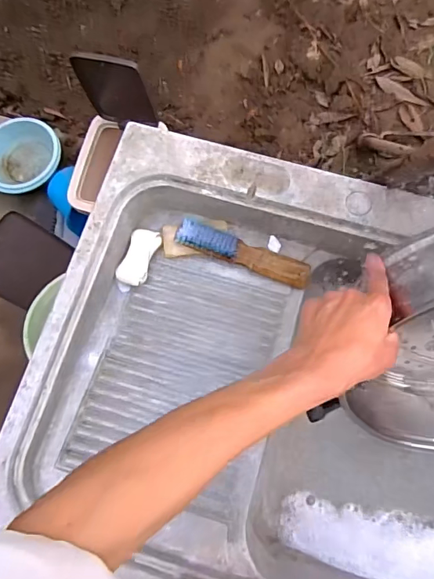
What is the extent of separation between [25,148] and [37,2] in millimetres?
786

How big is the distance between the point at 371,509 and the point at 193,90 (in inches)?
60.25

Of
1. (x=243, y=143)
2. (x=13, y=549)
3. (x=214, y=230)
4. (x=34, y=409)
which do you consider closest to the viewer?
(x=13, y=549)

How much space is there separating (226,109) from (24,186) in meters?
0.783

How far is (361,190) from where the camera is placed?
0.617 metres

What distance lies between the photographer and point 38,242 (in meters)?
1.027

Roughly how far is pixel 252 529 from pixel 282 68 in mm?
1605

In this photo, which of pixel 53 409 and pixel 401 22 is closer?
pixel 53 409

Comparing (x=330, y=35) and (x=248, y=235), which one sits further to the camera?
(x=330, y=35)

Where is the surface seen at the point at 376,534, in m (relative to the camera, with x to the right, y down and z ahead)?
(0.237, 0.360, 0.679)

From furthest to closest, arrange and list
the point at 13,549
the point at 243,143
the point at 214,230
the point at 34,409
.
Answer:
the point at 243,143
the point at 214,230
the point at 34,409
the point at 13,549

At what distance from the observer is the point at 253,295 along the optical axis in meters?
0.683

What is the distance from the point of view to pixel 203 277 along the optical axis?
700 millimetres

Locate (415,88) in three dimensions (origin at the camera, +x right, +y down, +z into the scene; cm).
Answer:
(76.8, -78.0, 163.6)

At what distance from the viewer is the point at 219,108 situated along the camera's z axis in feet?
5.465

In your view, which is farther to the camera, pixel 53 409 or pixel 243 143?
pixel 243 143

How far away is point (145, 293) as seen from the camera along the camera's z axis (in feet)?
2.261

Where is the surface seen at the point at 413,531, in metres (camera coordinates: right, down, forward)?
(0.293, 0.356, 0.678)

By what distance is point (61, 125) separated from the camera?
1629 millimetres

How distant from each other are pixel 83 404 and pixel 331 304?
0.397 m

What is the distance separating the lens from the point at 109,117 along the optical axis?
1181 mm

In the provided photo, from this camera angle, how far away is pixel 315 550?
683 mm

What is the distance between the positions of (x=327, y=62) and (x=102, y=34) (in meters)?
0.925
